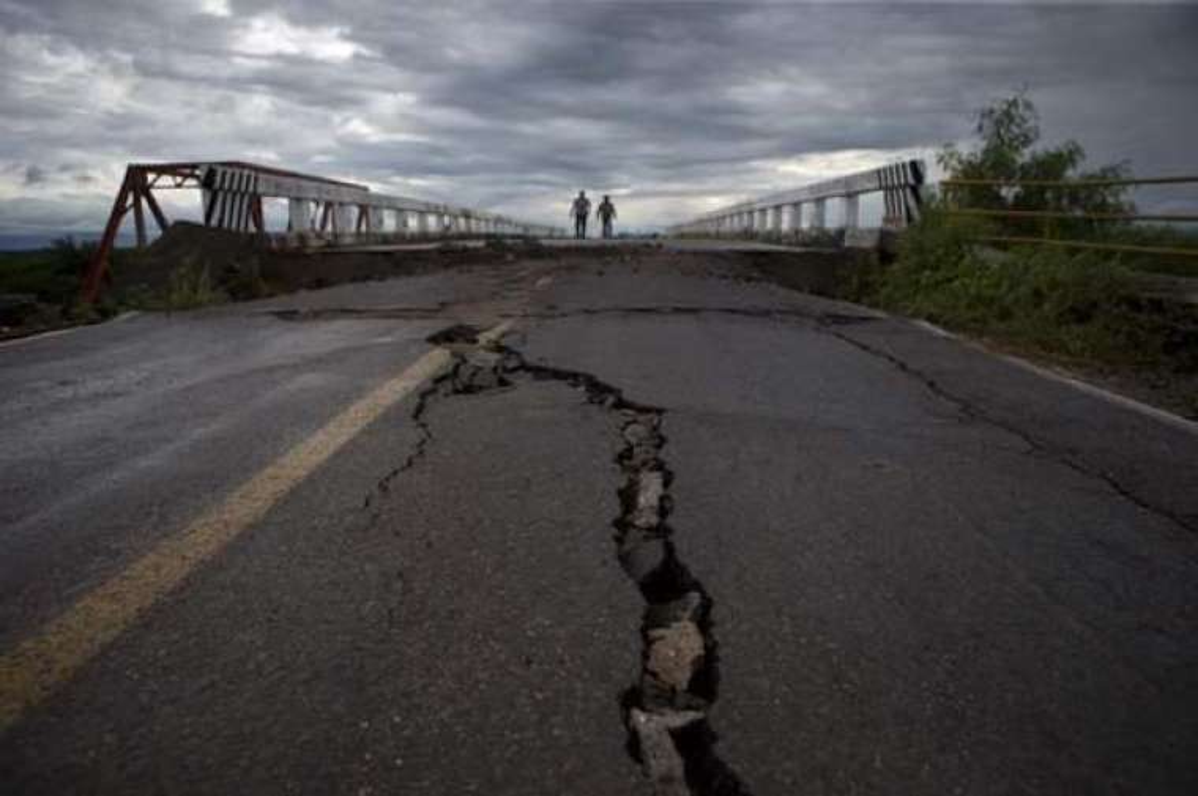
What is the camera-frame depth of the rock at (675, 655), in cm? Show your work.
Edges: (679, 621), (679, 690)
Real span parallel to the image plane ~ 15.9 cm
Span in the image = 690 - 621 = 69 px
Focal length ~ 880 px
Distance = focal length * real span / span in the image = 880 * 15.9 / 69 = 202.8 cm
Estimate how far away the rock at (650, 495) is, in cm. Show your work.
Edges: (652, 470), (644, 528)
Real span parallel to the image plane ~ 20.4 cm
Span in the image = sqrt((652 - 644)**2 + (528 - 470)**2) = 59 px
Distance = focal length * real span / span in the image = 880 * 20.4 / 59 = 304.3 cm
